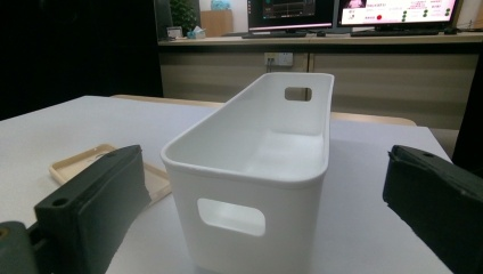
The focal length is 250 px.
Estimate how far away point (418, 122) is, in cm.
138.4
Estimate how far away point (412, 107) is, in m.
1.362
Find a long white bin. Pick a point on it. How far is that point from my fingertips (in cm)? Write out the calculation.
Where the fingertips would meet: pixel (260, 155), depth ≈ 11.2 cm
Long white bin: pixel (245, 162), depth ≈ 30.9 cm
Ahead = object depth - fingertip depth = 30.9 - 11.2 = 19.7 cm
Right of the fingertips ≈ -0.3 cm
Down from the fingertips ≈ 2.4 cm
Straight-line distance = sqrt(ahead^2 + right^2 + down^2) = sqrt(19.7^2 + (-0.3)^2 + 2.4^2) = 19.8 cm
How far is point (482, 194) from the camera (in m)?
0.062
